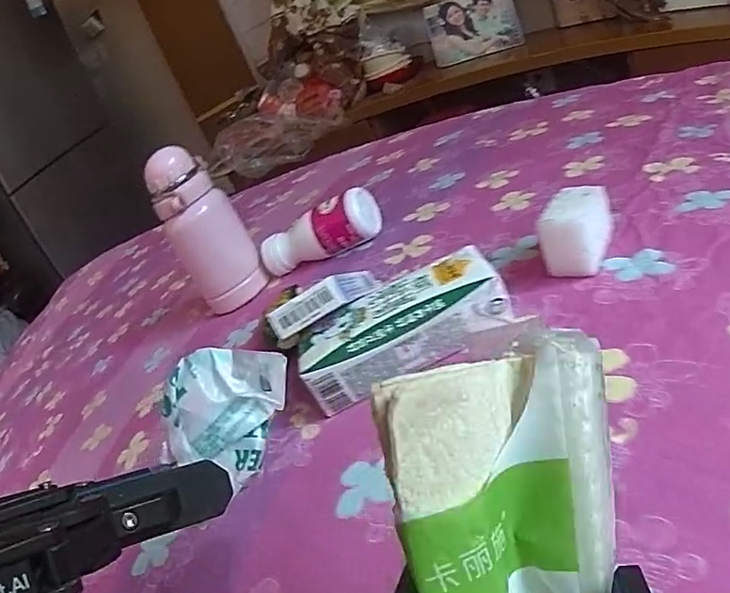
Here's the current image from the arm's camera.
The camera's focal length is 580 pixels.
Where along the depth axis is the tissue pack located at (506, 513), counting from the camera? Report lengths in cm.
The tissue pack located at (506, 513) sits about 9.9cm away.
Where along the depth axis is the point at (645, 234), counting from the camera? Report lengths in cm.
The point at (645, 234) sits about 34.0cm away.
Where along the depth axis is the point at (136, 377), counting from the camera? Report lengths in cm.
The point at (136, 377) sits about 55.5cm away.
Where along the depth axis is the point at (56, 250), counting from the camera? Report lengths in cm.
The point at (56, 250) sits about 177.2cm away.
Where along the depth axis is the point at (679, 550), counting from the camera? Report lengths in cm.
The point at (679, 550) sits about 16.3cm away.
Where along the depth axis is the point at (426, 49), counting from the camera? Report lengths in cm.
The point at (426, 49) sits about 163.3cm away.
